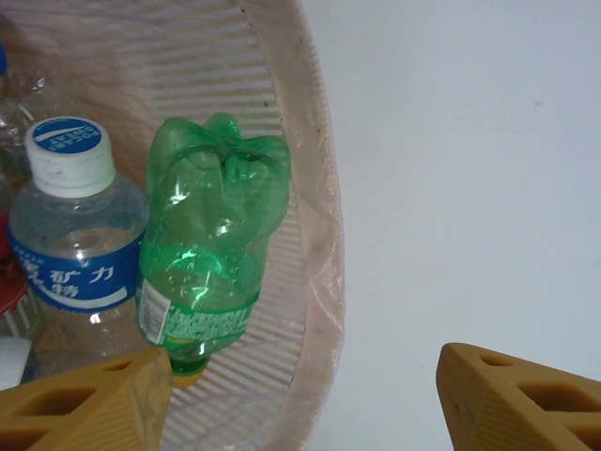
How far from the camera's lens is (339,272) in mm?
209

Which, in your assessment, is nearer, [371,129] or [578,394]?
[578,394]

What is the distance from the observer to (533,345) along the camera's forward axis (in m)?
0.428

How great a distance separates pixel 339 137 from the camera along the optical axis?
0.454 m

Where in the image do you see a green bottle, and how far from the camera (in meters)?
(211, 243), 0.155 meters

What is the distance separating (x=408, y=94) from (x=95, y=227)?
33.9cm

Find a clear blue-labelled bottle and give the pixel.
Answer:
(70, 234)

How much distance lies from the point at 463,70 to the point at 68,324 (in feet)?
1.261

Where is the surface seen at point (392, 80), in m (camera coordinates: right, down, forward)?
(0.102, -0.156, 0.395)

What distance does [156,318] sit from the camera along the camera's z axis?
0.553 ft

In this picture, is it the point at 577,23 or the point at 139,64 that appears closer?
the point at 139,64

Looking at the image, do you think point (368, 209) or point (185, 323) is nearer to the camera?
point (185, 323)

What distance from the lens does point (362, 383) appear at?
62.1cm

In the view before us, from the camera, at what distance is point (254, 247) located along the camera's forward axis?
172 millimetres

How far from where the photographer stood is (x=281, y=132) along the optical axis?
186 millimetres

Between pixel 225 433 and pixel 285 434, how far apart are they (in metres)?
0.033

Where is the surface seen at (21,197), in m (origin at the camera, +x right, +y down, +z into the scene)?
(-0.121, -0.012, 0.161)

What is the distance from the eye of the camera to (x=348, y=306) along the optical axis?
0.562 meters

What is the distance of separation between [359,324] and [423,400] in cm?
15.2
